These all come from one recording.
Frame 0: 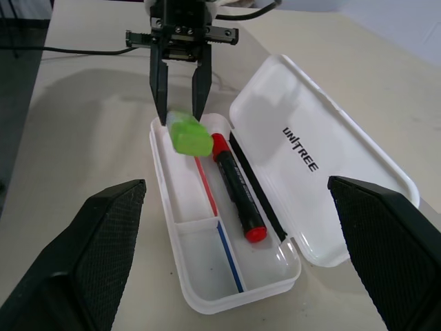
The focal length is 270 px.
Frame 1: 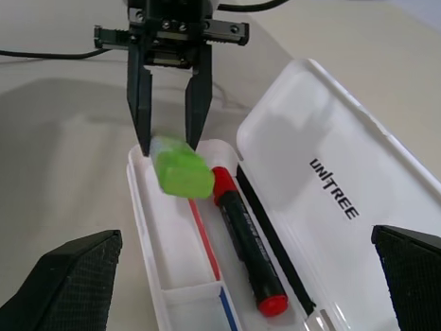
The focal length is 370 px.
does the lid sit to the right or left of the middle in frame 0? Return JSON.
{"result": "right"}
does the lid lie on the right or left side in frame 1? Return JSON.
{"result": "right"}
